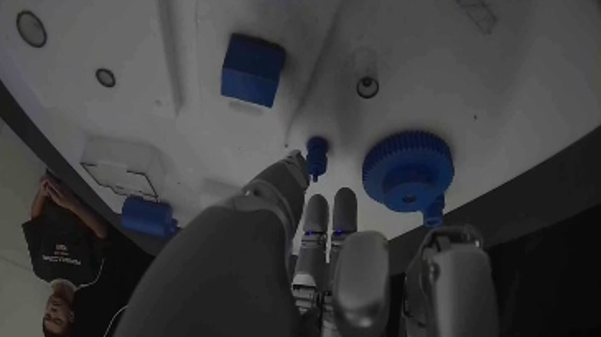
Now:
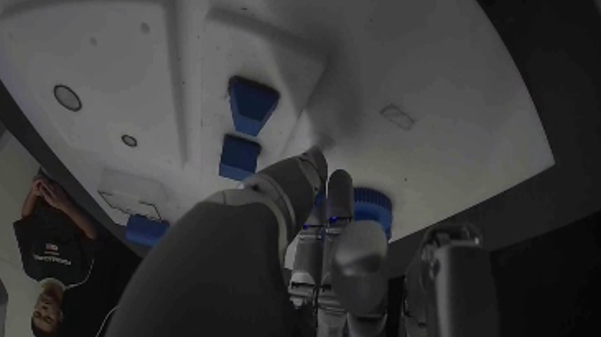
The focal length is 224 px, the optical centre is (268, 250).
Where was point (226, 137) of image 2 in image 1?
[232, 38]
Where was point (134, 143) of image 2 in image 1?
[111, 81]
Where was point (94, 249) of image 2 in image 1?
[105, 248]
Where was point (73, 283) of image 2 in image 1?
[83, 283]
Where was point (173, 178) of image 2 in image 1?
[168, 135]
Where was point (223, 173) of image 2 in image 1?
[228, 85]
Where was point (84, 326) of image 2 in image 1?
[96, 327]
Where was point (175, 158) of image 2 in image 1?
[164, 94]
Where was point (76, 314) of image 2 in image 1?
[88, 315]
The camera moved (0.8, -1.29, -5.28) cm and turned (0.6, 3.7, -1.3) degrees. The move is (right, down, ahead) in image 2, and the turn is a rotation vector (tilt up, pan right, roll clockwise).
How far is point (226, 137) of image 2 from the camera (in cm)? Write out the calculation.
Same point in image 1: (232, 38)
Lens distortion: too large to triangulate
Depth ≈ 12.4 cm
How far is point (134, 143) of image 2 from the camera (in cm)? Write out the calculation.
Same point in image 1: (111, 81)
Lens distortion: too large to triangulate
Depth ≈ 13.8 cm
